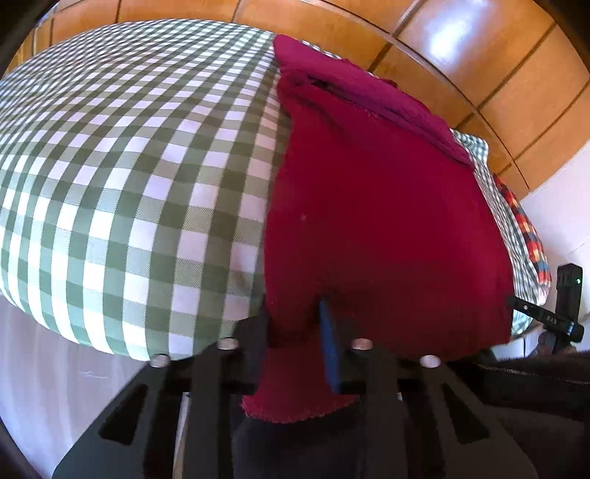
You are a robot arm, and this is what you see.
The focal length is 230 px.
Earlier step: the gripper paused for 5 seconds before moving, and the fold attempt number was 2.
Operator: Going by depth from the camera, is the green-and-white checked bed cover at x=129, y=177 the nearer one relative to the dark red garment at x=376, y=206? Write 1 for yes and 0 for no.
Robot: 1
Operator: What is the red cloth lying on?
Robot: It is lying on a bed-like surface with a green-and-white checked cover.
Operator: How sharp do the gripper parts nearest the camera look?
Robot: Somewhat blurry
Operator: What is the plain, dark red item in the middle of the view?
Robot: It is a piece of cloth that looks like a garment.
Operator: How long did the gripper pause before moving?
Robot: The gripper paused for 5 seconds.
